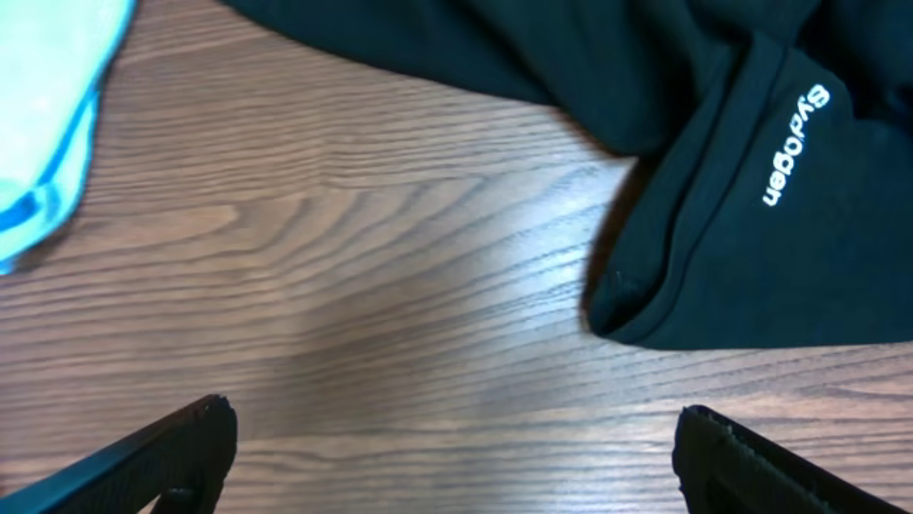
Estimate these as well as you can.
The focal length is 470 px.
<question>Would lifting the black garment at (752, 90) straight up in the picture leave it on the left side of the image?
(A) no
(B) yes</question>
<answer>A</answer>
<question>Pulling the black garment at (752, 90) toward the side edge of the photo it's closest to: right or left?
(A) left
(B) right</question>
<answer>B</answer>
